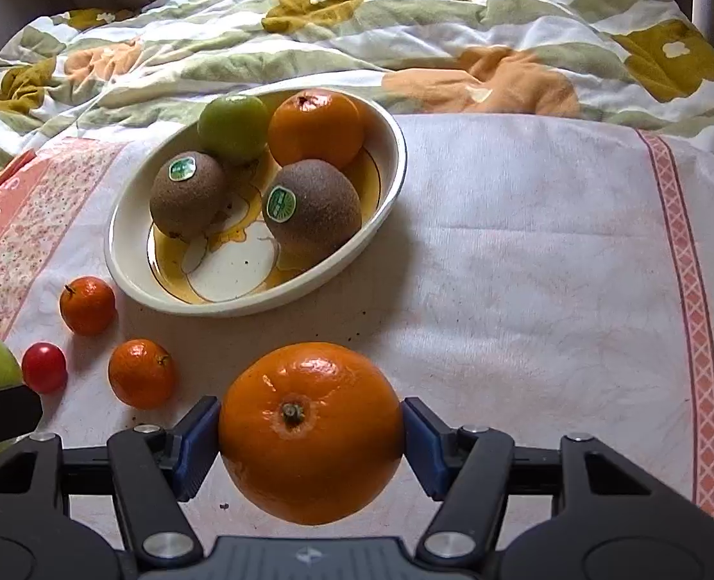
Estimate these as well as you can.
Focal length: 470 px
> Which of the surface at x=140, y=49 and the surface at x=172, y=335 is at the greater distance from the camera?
surface at x=140, y=49
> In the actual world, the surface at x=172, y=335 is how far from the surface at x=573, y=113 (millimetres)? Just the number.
568
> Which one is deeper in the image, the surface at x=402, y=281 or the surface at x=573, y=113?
surface at x=573, y=113
